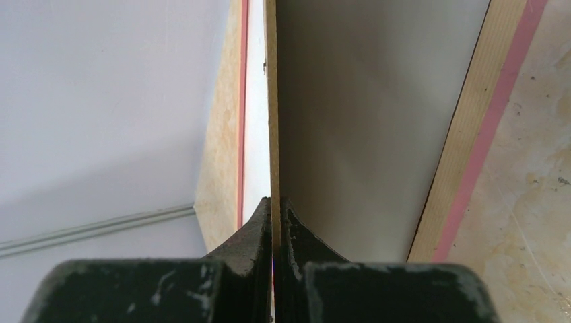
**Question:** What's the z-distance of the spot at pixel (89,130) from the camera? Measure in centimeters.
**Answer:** 56.7 centimeters

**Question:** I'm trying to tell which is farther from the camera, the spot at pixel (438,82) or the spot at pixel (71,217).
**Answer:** The spot at pixel (71,217)

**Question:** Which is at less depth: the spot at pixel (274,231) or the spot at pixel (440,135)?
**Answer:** The spot at pixel (274,231)

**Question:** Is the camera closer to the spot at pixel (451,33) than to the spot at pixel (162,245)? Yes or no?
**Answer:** Yes

